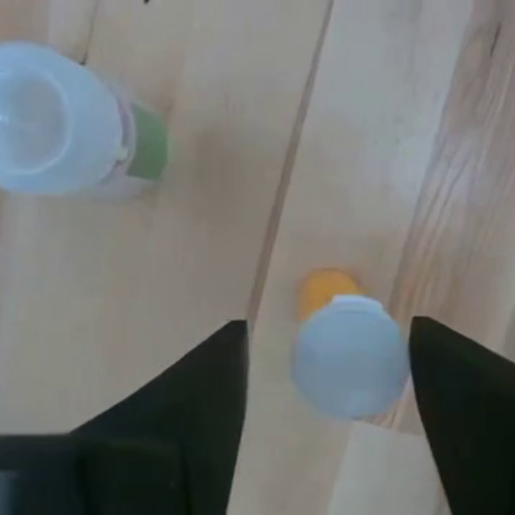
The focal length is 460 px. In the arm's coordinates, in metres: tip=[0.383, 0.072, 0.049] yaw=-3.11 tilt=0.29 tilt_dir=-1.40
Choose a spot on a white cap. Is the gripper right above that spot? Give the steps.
White cap: pixel (351, 364)
Spot straight below the gripper: (327, 340)
Error right in the picture ≈ 0.005 m
Error up in the picture ≈ -0.003 m
Picture right, in the arm's axes = (cos(yaw), sin(yaw)) = (cos(-3.11), sin(-3.11)) = (-1.000, -0.032)
Picture up, in the arm's axes = (-sin(yaw), cos(yaw)) = (0.032, -1.000)
Move = error right · picture right + error up · picture up = 0.005 · (-1.000, -0.032) + (-0.003) · (0.032, -1.000) = (-0.005, 0.003) m
Target = tip + move = (0.383, 0.072) + (-0.005, 0.003) = (0.378, 0.075) m
Length of the move = √((-0.005)² + 0.003²) = 0.006 m
Lined up (within 0.02 m)? 0.006 < 0.02, so yes
